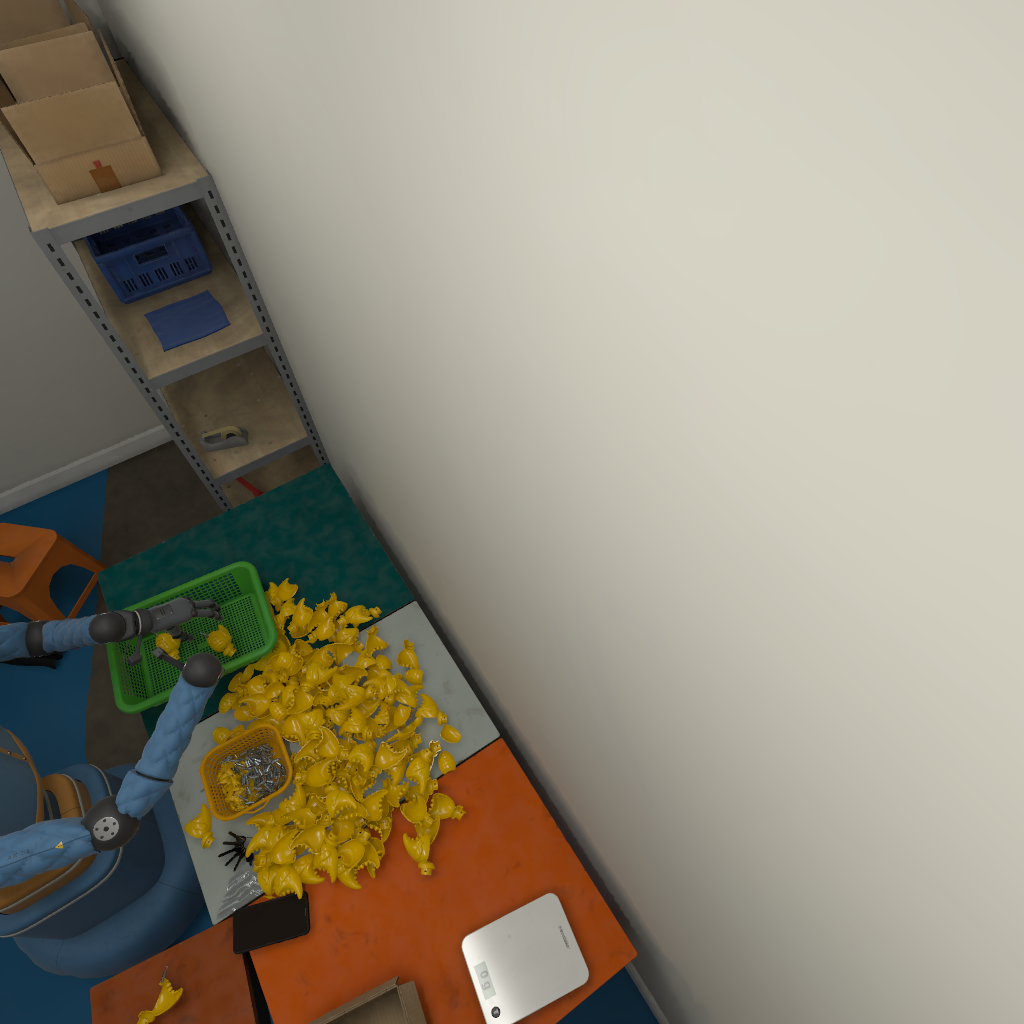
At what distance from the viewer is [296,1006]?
1.30 metres

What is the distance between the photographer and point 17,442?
107.55 inches

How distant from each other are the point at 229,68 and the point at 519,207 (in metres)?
0.78

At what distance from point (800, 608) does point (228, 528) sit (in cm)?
188.6

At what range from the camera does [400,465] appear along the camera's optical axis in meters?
1.26

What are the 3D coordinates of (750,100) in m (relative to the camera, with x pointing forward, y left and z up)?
(0.253, -0.092, 0.159)

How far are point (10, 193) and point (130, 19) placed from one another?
3.173 feet

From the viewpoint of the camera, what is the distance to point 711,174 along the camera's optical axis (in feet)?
0.94

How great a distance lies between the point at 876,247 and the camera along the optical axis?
0.778 ft

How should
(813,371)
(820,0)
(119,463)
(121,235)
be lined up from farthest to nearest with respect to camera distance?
(119,463), (121,235), (813,371), (820,0)

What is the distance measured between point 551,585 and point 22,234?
8.165 ft

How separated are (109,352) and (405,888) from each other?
240.5 centimetres

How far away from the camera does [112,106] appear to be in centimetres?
145.0

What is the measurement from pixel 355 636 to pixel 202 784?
19.07 inches

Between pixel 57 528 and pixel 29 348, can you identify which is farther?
pixel 57 528

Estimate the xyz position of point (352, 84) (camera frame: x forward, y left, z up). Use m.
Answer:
(0.582, 0.142, 0.380)

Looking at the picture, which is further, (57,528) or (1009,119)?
(57,528)

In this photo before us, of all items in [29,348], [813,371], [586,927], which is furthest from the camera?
[29,348]

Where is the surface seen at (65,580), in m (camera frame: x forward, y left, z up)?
(2.696, 1.839, -0.282)

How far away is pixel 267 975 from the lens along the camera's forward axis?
52.48 inches

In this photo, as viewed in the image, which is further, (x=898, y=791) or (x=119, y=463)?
(x=119, y=463)

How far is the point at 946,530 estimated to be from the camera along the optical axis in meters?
0.27

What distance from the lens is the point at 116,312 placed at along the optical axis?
2045 millimetres
